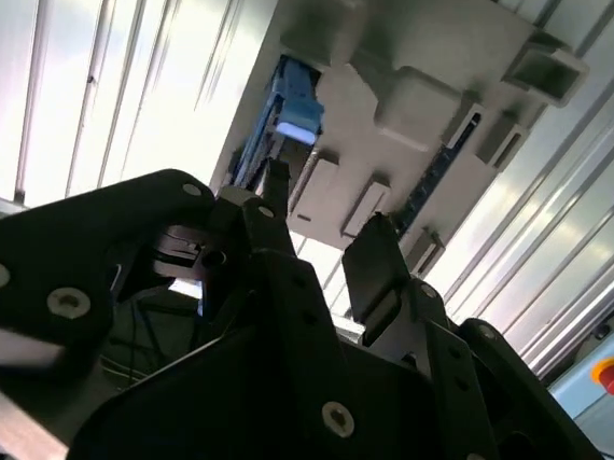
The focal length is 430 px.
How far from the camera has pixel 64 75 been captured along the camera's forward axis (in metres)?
0.313

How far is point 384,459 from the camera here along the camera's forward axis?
0.068 m

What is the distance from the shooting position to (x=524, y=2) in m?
0.299

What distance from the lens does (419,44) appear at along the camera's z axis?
30.4 centimetres

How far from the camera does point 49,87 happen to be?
317mm

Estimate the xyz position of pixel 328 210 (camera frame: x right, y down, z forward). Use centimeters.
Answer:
(1.8, -1.6, 36.4)

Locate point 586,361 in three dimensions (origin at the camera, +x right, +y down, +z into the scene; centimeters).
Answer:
(27.7, 13.0, 42.5)

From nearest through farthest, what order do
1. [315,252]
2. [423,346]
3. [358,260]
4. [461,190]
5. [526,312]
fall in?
1. [423,346]
2. [358,260]
3. [461,190]
4. [315,252]
5. [526,312]

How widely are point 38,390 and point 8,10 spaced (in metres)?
0.336

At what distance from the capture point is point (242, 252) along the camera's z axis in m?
0.104

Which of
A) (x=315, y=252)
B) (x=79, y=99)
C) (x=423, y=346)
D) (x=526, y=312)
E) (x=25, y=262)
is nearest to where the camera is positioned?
(x=25, y=262)

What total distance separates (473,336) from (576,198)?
329 millimetres

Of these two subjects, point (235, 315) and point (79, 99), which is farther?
point (79, 99)

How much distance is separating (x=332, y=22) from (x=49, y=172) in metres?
0.258

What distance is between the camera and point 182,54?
30.8 cm

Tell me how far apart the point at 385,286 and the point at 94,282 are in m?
0.081

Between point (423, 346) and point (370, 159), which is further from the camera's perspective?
point (370, 159)

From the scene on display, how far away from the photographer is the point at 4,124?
0.329m

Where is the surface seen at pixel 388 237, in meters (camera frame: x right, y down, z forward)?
(0.026, 0.002, 0.140)

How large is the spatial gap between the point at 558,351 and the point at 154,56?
1.609 feet

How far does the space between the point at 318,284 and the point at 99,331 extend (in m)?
0.043

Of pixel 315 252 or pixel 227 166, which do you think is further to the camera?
pixel 315 252

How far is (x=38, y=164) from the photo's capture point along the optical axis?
1.138 ft
